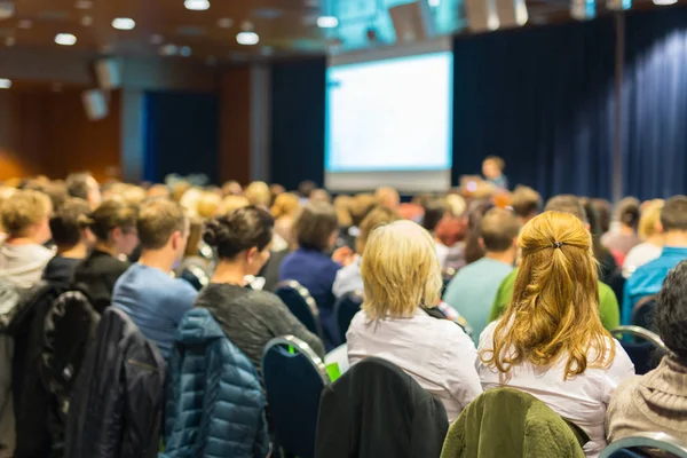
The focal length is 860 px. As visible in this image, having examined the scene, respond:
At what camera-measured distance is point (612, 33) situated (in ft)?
40.4

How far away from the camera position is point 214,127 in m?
20.2

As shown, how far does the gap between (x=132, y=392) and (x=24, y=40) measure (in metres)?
13.7

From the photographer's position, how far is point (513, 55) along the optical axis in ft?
45.0

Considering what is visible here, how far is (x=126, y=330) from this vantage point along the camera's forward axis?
3088 mm

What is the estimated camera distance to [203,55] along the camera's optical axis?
55.6 feet

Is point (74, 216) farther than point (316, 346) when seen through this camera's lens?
Yes

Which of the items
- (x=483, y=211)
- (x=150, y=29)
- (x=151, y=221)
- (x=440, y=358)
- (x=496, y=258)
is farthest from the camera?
(x=150, y=29)

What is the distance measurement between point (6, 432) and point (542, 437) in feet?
10.0

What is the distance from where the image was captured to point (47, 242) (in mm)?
5895

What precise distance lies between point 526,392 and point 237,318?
1284 millimetres

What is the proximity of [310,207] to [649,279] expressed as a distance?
1.88 metres

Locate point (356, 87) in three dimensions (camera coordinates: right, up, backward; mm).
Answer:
(234, 2510, -15312)

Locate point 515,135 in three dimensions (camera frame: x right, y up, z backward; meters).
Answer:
(2.75, 1.49, -13.79)

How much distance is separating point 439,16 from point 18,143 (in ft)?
42.5

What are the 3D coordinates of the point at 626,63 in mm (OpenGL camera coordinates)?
(3983, 2326, -12125)

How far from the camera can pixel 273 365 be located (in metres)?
2.81

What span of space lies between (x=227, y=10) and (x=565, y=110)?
5216mm

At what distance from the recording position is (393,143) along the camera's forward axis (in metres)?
14.6

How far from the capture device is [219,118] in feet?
64.9

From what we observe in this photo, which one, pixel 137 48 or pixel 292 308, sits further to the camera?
pixel 137 48

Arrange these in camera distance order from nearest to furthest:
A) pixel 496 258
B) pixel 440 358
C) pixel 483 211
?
pixel 440 358, pixel 496 258, pixel 483 211

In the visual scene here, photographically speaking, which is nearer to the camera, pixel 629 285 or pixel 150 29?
pixel 629 285
